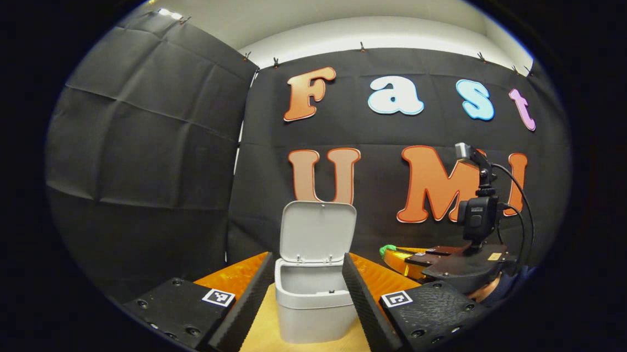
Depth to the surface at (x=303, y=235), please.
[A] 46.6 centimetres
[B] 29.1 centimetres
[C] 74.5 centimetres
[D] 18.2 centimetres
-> [A] 46.6 centimetres
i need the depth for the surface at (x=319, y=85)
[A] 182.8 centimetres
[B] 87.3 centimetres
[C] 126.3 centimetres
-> [B] 87.3 centimetres
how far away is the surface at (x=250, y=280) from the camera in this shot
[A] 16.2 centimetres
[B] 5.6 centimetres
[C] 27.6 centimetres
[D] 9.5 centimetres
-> [D] 9.5 centimetres
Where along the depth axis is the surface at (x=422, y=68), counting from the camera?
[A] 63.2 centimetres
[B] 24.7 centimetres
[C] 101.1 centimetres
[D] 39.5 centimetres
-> [A] 63.2 centimetres
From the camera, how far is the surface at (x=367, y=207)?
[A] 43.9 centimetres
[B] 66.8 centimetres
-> [B] 66.8 centimetres
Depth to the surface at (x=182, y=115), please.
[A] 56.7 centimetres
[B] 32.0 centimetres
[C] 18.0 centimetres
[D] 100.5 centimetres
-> [A] 56.7 centimetres
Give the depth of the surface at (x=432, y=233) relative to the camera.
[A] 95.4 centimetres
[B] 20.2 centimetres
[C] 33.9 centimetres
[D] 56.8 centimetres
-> [D] 56.8 centimetres
